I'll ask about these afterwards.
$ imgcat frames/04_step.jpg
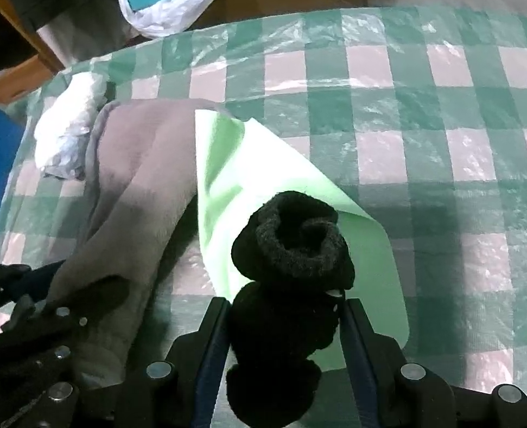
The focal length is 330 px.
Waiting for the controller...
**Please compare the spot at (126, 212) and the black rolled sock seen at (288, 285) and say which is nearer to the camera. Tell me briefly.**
Looks like the black rolled sock seen at (288, 285).

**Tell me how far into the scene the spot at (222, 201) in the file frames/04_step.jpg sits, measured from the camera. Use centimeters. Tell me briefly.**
20.6 centimeters or so.

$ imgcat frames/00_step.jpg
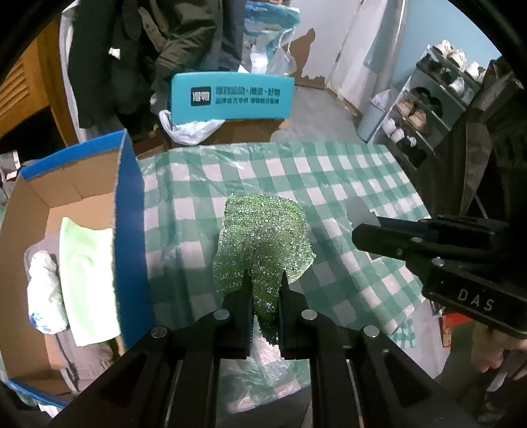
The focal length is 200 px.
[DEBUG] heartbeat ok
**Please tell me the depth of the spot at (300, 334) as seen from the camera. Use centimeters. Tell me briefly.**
Its depth is about 6.9 centimeters.

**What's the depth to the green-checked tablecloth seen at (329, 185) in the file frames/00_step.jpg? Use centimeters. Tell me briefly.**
I'd say 39.1 centimeters.

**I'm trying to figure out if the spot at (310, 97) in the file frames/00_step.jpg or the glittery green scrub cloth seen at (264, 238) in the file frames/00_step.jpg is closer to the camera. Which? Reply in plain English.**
The glittery green scrub cloth seen at (264, 238) in the file frames/00_step.jpg, by the look of it.

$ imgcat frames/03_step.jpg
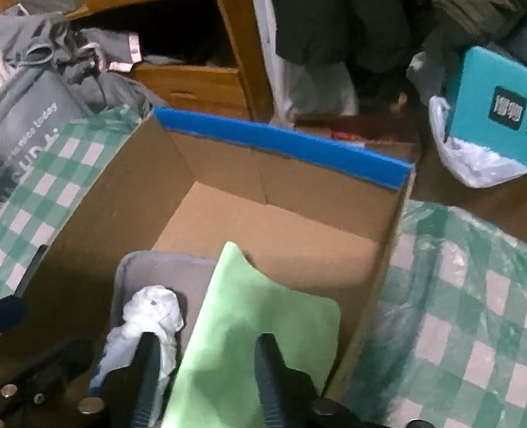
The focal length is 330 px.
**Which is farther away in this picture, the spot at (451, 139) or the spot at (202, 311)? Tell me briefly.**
The spot at (451, 139) is deeper.

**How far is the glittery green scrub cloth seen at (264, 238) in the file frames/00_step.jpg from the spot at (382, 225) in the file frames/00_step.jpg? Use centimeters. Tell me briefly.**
roughly 8.7 centimeters

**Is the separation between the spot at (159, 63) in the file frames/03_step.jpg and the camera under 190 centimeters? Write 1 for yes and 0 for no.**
1

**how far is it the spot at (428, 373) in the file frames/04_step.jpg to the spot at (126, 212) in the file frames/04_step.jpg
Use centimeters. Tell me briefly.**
Approximately 16.6 centimeters.

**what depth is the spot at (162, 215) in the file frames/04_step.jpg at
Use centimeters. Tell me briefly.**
18.9 centimeters.

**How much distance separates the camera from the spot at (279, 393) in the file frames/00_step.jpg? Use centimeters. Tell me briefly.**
It's roughly 16.7 centimeters from the lens.

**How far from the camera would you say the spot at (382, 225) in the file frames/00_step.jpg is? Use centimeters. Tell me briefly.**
Somewhere near 13.0 centimeters.

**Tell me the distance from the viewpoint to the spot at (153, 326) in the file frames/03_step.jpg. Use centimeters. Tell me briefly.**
About 19.3 centimeters.

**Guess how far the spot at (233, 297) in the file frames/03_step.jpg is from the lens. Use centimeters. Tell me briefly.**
It's roughly 23.5 centimeters from the lens.

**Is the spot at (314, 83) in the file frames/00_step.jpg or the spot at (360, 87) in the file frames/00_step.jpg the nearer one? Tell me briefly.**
It's the spot at (360, 87) in the file frames/00_step.jpg.

